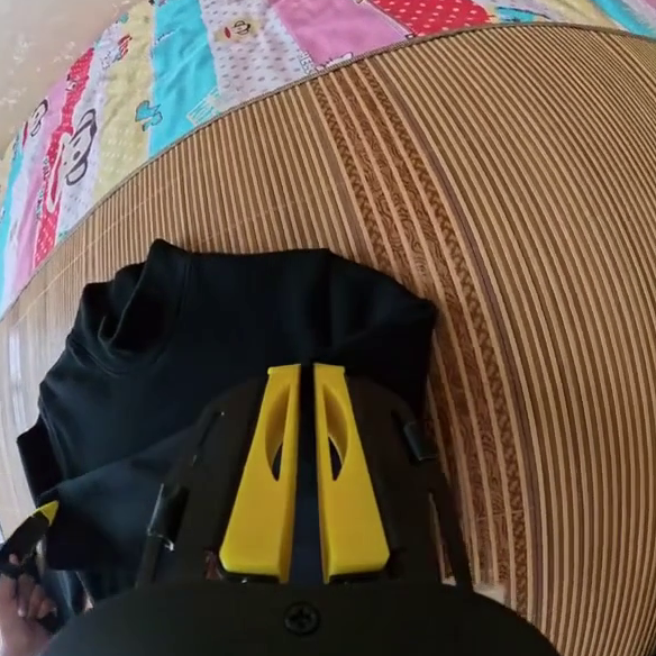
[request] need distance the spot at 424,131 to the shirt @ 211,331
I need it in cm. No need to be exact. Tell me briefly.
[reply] Just about 29 centimetres.
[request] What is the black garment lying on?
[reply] a brown striped mat
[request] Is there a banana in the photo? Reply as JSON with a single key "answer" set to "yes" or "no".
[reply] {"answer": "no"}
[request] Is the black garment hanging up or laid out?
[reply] laid out
